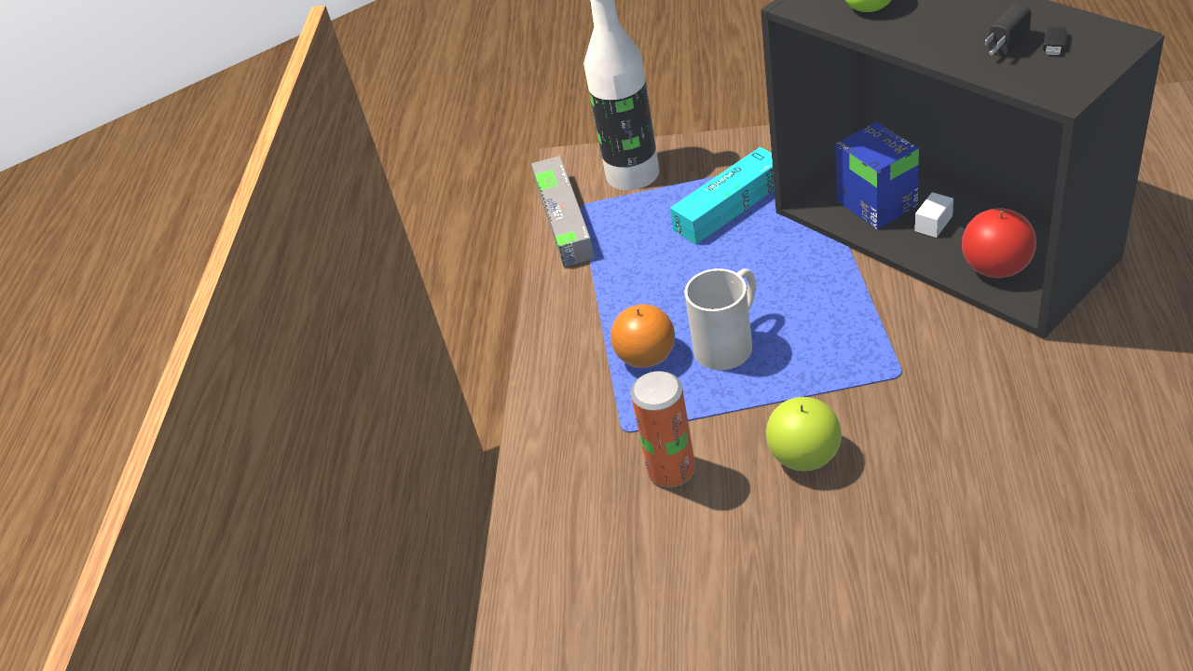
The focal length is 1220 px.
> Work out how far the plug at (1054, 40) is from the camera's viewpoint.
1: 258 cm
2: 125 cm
2
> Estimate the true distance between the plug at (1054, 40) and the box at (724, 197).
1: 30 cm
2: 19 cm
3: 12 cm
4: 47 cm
4
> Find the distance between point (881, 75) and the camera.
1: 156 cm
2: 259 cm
1
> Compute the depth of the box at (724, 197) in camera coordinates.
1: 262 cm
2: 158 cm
2
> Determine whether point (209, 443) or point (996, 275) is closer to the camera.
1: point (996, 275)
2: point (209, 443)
2
